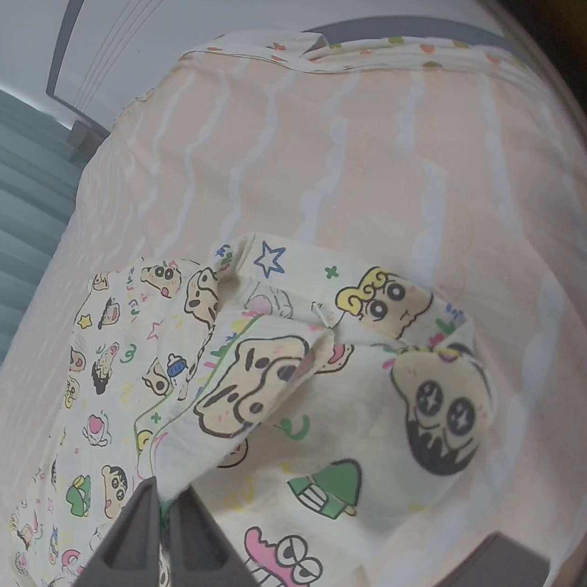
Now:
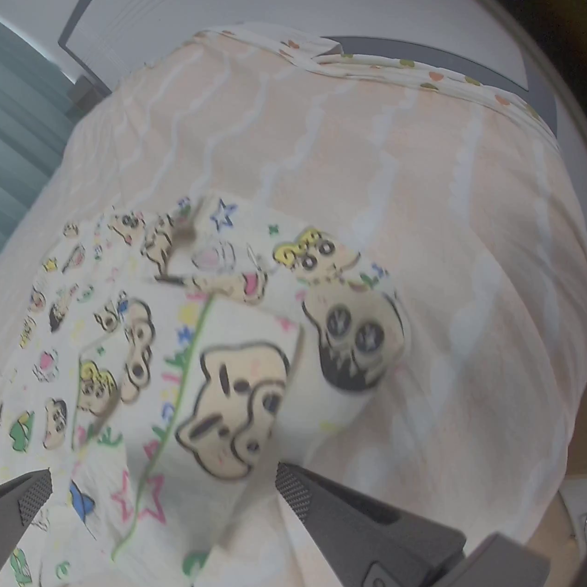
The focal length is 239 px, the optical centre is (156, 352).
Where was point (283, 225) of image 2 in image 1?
[342, 267]
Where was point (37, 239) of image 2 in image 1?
[65, 289]
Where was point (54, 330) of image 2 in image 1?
[100, 392]
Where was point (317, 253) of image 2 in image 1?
[386, 298]
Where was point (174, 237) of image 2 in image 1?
[219, 289]
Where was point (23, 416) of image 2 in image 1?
[79, 480]
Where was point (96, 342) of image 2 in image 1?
[150, 409]
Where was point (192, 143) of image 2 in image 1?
[212, 176]
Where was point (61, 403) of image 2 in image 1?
[119, 471]
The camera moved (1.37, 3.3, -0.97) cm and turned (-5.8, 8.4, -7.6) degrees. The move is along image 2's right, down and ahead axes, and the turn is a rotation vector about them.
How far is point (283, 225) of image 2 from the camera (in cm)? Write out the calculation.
Same point in image 1: (342, 267)
Lens distortion: too large to triangulate
Depth ≈ 12.8 cm
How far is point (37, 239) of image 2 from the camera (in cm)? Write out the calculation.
Same point in image 1: (65, 289)
Lens distortion: too large to triangulate
Depth ≈ 53.7 cm
